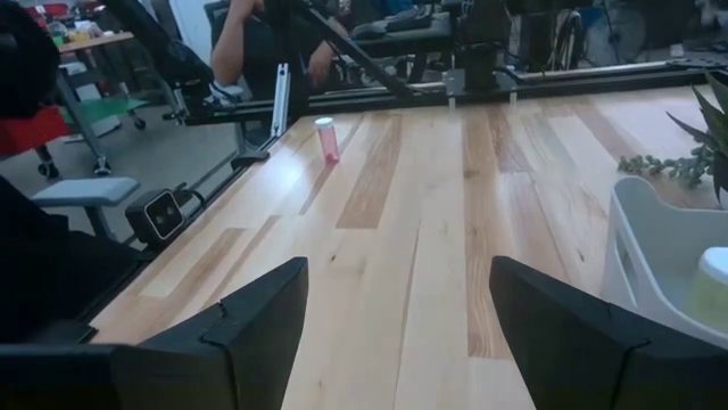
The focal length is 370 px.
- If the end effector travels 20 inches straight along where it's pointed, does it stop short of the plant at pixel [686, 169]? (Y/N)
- N.
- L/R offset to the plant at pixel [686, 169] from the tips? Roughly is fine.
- Right 32 centimetres.
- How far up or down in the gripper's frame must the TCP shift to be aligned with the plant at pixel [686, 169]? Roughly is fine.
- Down 4 centimetres.
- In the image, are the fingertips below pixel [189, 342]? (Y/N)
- N.
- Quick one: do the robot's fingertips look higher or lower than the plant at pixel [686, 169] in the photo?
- Lower.
